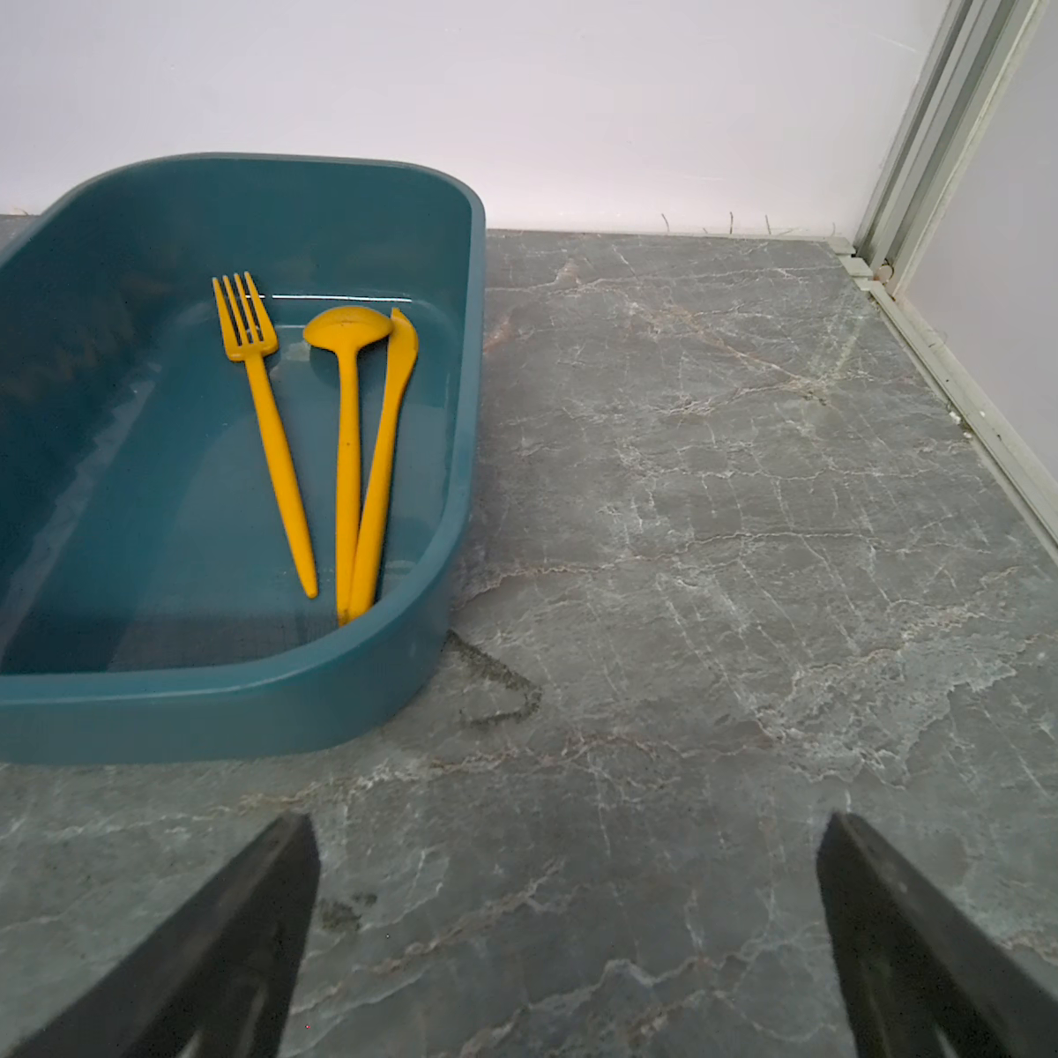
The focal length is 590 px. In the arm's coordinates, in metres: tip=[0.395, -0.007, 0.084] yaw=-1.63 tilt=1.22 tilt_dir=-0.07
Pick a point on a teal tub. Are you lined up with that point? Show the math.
Teal tub: pixel (2, 567)
Spot straight below the gripper: (550, 938)
Gap right in the image: about -0.183 m
Gap up in the image: about 0.093 m
Image right, in the arm's axes = (cos(yaw), sin(yaw)) = (cos(-1.63), sin(-1.63)) = (-0.059, -0.998)
Image up, in the arm's axes = (-sin(yaw), cos(yaw)) = (0.998, -0.059)
Move = gap right * image right + gap up * image up = -0.183 * (-0.059, -0.998) + 0.093 * (0.998, -0.059) = (0.104, 0.177) m
Target = tip + move = (0.395, -0.007) + (0.104, 0.177) = (0.499, 0.170) m
Length of the move = sqrt(0.104^2 + 0.177^2) = 0.205 m
Lined up (within 0.02 m)? 0.205 >= 0.02, so no
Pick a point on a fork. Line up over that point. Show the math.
Fork: pixel (249, 332)
Spot straight below the gripper: (550, 938)
Gap right in the image: about -0.146 m
Gap up in the image: about 0.222 m
Image right, in the arm's axes = (cos(yaw), sin(yaw)) = (cos(-1.63), sin(-1.63)) = (-0.059, -0.998)
Image up, in the arm's axes = (-sin(yaw), cos(yaw)) = (0.998, -0.059)
Move = gap right * image right + gap up * image up = -0.146 * (-0.059, -0.998) + 0.222 * (0.998, -0.059) = (0.230, 0.133) m
Target = tip + move = (0.395, -0.007) + (0.230, 0.133) = (0.625, 0.126) m
Length of the move = sqrt(0.230^2 + 0.133^2) = 0.266 m
Lined up before the move (within 0.02 m)? 0.266 >= 0.02, so no
